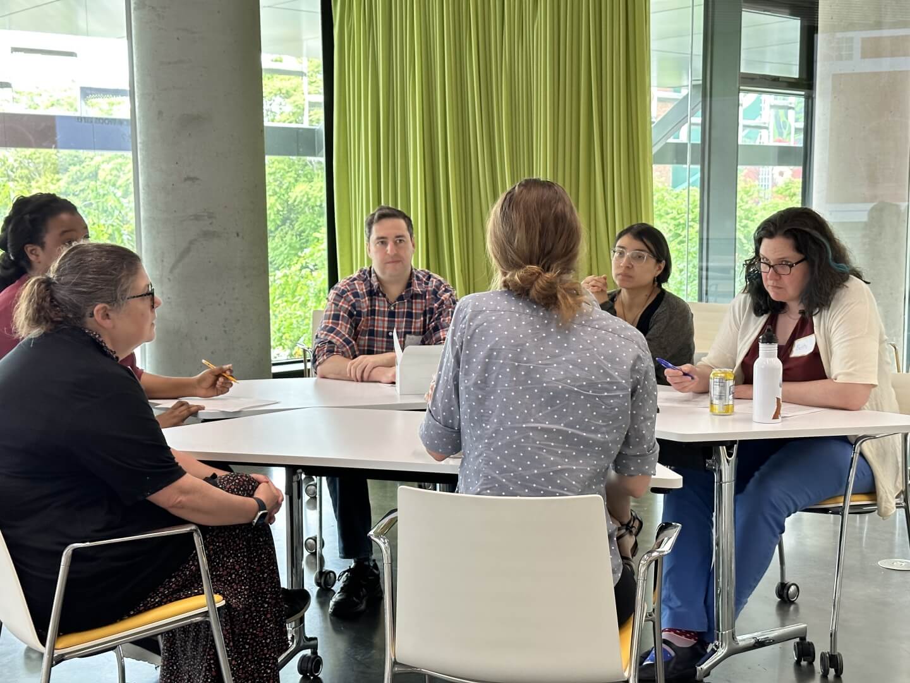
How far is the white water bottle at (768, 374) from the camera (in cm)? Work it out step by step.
Endpoints: (768, 326), (767, 423)
Real span ≈ 27.7 cm
Span in pixels = √((768 - 767)² + (423 - 326)²) = 97 px
Focal length ≈ 940 px
Distance = focal length · real span / span in pixels = 940 · 27.7 / 97 = 268.4 cm
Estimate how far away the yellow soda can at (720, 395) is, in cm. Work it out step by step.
Endpoints: (722, 368), (721, 415)
Real span ≈ 14.0 cm
Span in pixels = √((722 - 721)² + (415 - 368)²) = 47 px
Distance = focal length · real span / span in pixels = 940 · 14.0 / 47 = 280.0 cm
